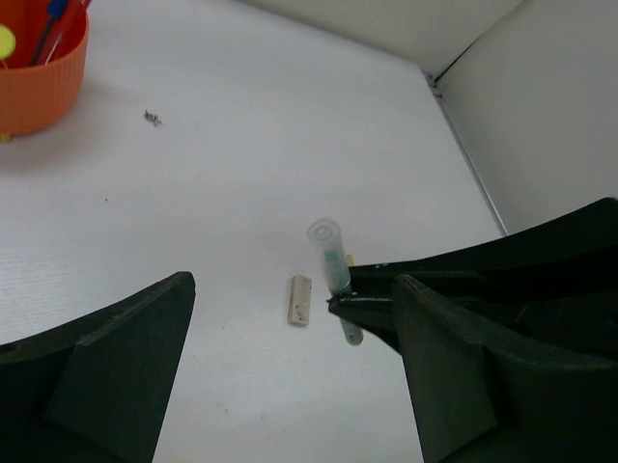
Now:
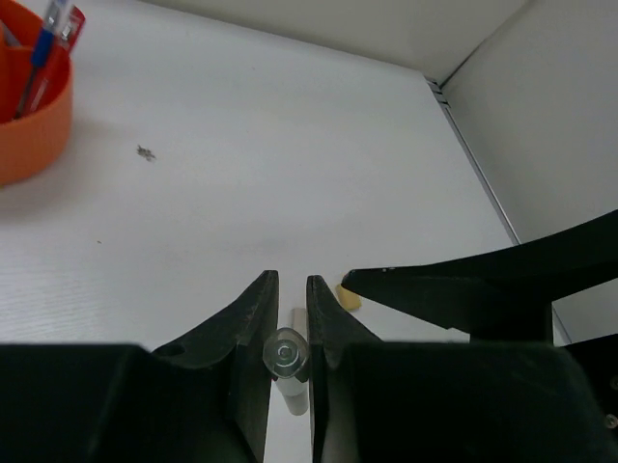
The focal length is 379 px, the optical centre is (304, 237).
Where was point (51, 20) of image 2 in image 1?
out of view
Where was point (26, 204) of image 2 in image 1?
[34, 158]
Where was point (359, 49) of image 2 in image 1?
[359, 37]
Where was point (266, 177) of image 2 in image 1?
[269, 151]
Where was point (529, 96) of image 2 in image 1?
[520, 93]
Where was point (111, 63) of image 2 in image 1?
[119, 28]
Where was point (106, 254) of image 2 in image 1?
[113, 211]
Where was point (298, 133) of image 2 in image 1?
[300, 112]
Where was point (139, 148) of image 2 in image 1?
[146, 113]
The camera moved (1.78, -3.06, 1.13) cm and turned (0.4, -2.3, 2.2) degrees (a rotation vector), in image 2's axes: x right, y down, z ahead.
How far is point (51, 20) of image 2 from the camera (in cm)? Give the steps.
Match in image 1: out of view, so can't triangulate
Estimated depth: about 29.6 cm
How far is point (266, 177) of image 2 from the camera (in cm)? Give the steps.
Match in image 1: (269, 151)
Lens distortion: small
Without the rotation = (269, 151) rotated by (-0.4, 2.3, -2.2) degrees = (281, 155)
Parallax in y = 155 - 177 = -22 px
Pixels from centre = 155 - 237 = -82 px
Depth = (focal length * move down - pixels from centre * move ahead) / parallax = (379 * (-3.06) - (-82) * 1.13) / (-22) = (-1159.74 - (-92.66)) / (-22) = -1067.08 / (-22) = 48.5 cm
